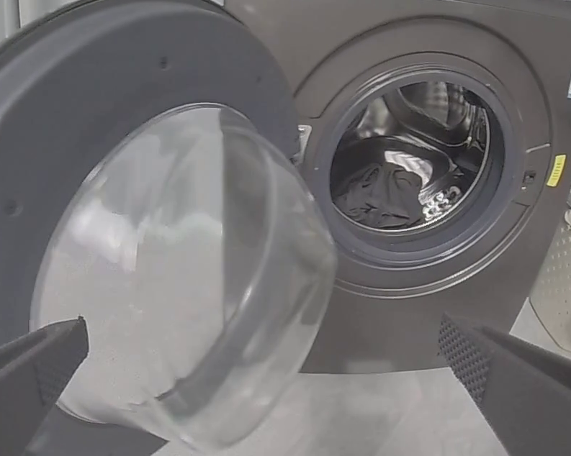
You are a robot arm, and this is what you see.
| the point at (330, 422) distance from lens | 70 centimeters |
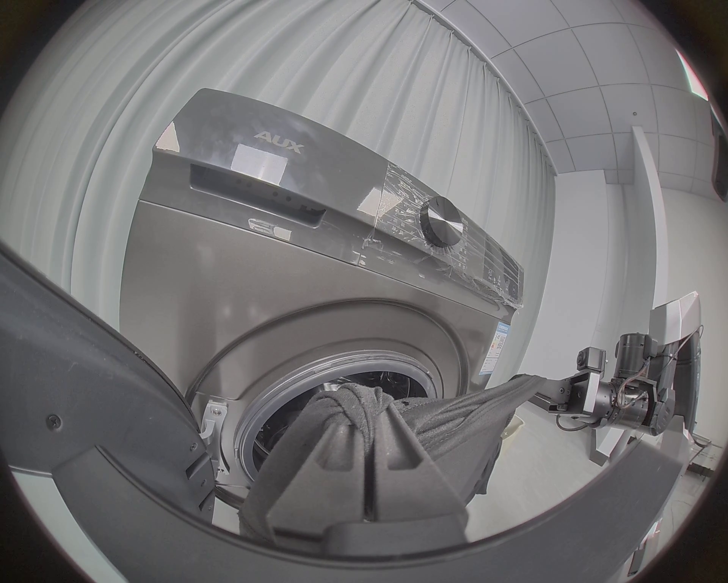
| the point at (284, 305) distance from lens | 17 centimeters |
